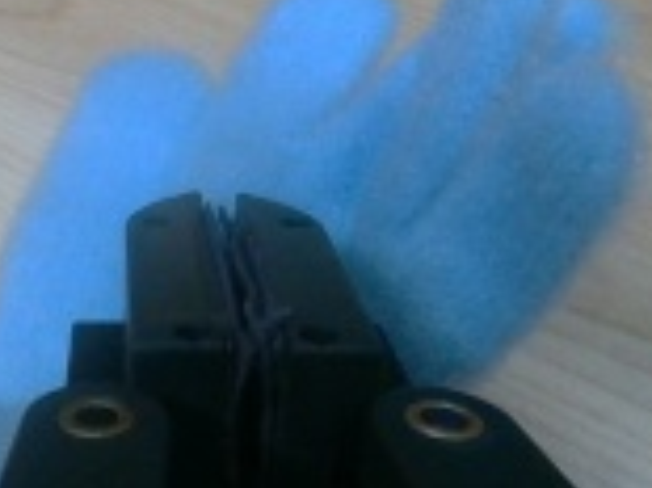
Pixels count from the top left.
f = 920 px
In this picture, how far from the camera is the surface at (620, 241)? Around 19.4 cm.
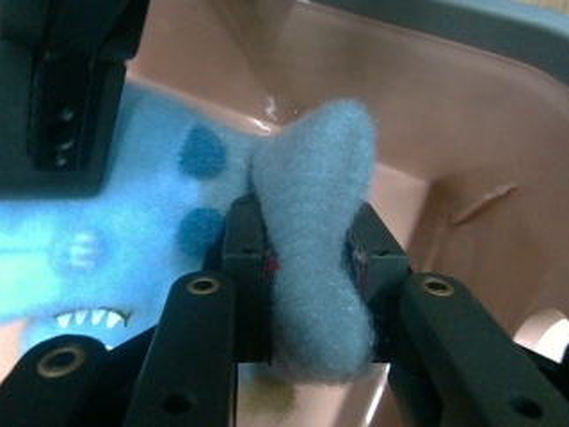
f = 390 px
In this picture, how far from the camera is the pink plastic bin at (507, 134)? Around 11.5 cm.
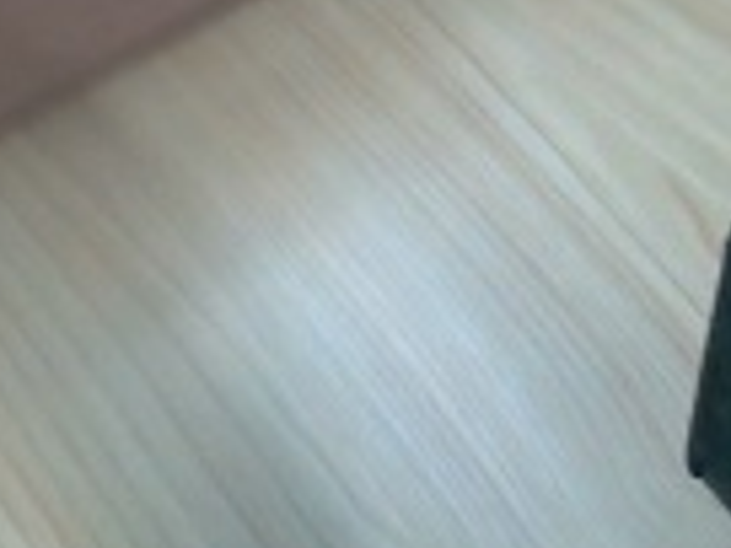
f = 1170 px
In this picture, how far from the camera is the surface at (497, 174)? Around 26.3 cm.
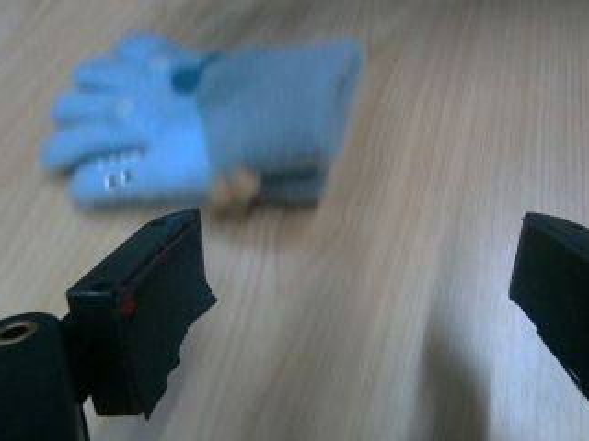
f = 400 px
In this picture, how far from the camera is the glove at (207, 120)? Around 16.2 cm.
